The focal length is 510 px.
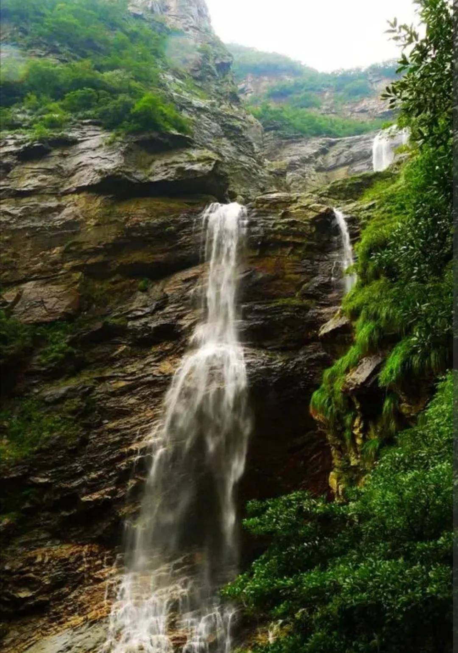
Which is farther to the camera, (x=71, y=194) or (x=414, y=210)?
(x=71, y=194)

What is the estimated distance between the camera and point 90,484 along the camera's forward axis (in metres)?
13.0

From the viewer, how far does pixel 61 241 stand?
17844 mm

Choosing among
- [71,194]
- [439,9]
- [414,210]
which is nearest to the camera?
[439,9]

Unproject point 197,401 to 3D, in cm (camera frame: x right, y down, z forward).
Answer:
(-86, 204, 1377)

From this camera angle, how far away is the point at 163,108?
22188 mm

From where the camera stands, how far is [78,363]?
16.1 meters

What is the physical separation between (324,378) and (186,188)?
38.9ft

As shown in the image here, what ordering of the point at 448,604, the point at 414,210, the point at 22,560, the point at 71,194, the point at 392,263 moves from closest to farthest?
the point at 448,604, the point at 414,210, the point at 392,263, the point at 22,560, the point at 71,194

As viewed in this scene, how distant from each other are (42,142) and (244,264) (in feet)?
34.0

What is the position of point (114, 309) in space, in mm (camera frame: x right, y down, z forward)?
(-3888, -568, 17219)

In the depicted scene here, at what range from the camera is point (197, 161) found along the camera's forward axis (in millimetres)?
20297

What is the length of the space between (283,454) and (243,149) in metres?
21.2

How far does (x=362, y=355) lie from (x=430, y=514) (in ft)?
17.5

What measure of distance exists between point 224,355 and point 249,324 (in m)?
1.61

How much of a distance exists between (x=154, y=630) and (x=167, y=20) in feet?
162

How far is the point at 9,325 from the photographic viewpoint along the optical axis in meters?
16.0

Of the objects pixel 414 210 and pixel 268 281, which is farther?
pixel 268 281

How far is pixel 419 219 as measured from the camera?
23.5 ft

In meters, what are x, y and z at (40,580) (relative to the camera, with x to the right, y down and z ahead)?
(-4.26, 5.75, 11.49)

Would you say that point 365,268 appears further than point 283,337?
No

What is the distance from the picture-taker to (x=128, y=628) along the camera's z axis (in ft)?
33.1

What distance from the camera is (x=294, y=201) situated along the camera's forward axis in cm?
1866
